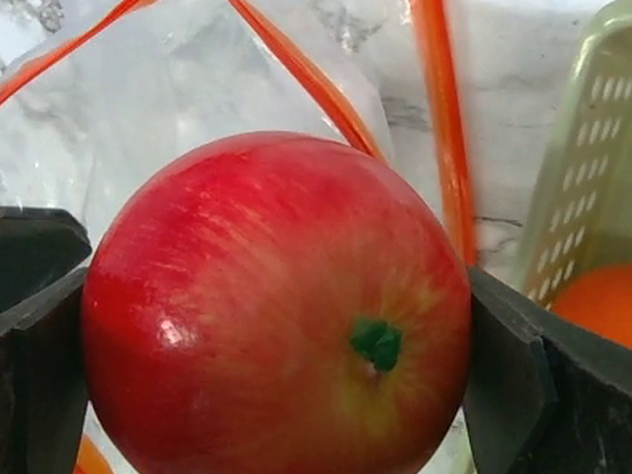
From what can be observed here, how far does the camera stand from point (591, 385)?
0.081 metres

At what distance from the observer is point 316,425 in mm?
103

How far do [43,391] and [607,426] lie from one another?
3.56 inches

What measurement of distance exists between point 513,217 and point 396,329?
197 mm

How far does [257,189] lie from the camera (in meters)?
0.107

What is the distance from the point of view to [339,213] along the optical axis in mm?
107

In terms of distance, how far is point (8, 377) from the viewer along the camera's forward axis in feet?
0.324

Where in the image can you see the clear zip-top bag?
(190, 102)

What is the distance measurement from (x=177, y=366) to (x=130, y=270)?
1.9cm

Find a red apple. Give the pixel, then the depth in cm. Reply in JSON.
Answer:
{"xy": [278, 326], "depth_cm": 10.1}

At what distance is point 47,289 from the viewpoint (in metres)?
0.126

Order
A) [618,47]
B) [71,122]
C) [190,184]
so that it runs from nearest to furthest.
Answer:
[190,184]
[618,47]
[71,122]

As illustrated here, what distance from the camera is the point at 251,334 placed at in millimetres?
100

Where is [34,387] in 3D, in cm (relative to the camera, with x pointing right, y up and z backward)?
(-4.8, -2.6, -10.7)

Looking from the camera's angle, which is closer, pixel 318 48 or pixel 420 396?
pixel 420 396

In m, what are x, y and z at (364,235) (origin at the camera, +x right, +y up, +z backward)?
(0.008, 0.000, -0.108)

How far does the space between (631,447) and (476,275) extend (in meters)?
0.065

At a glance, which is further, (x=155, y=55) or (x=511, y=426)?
(x=155, y=55)

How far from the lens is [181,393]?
10.1 centimetres
